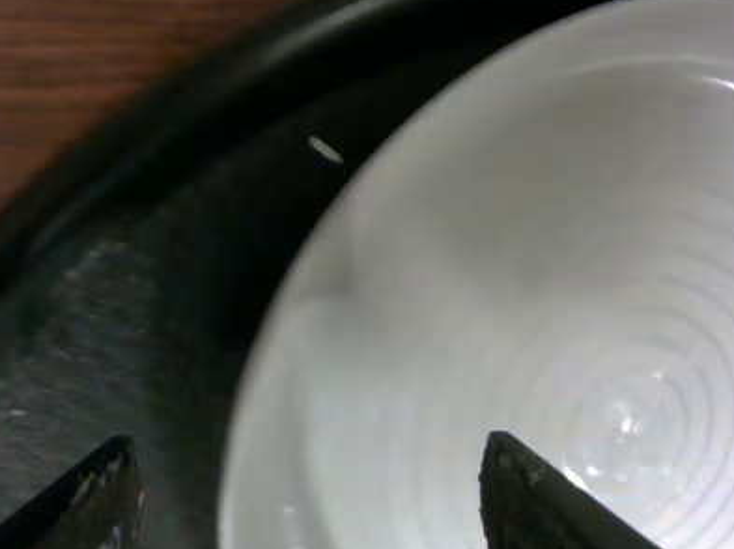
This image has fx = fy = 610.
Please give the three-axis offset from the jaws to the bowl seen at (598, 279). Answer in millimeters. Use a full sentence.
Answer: The three-part move needed to put the fingertips on the bowl is 62 millimetres right, 9 millimetres up and 45 millimetres forward.
